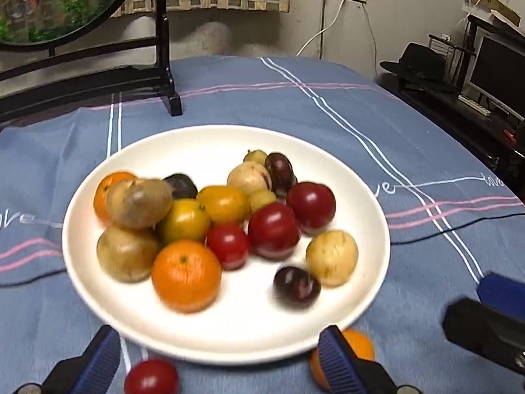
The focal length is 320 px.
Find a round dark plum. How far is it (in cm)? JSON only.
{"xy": [297, 286], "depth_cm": 19.4}
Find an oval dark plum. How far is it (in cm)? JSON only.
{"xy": [279, 172], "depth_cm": 26.7}
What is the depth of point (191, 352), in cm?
16.1
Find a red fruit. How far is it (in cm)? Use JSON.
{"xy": [151, 384], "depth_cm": 15.5}
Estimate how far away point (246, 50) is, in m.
1.023
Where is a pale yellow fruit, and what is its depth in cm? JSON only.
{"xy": [332, 257], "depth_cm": 20.4}
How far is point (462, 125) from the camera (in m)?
0.826
